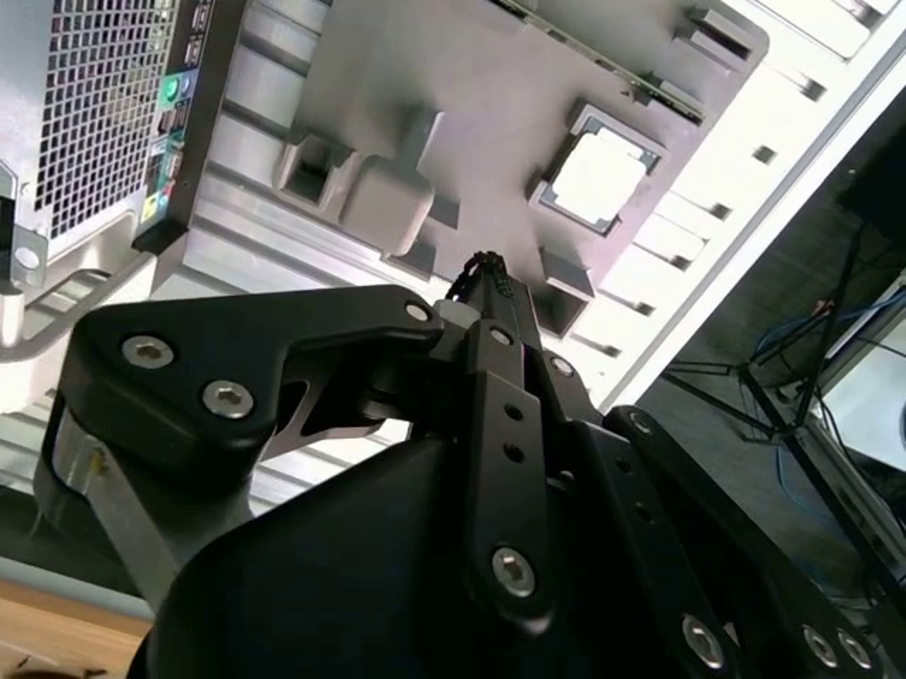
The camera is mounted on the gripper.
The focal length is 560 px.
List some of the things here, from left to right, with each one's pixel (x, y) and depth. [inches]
- white square block: [603, 171], 12.5 in
- black metal stand: [782, 432], 41.6 in
- white ribbed plastic tray: [830, 68], 12.1 in

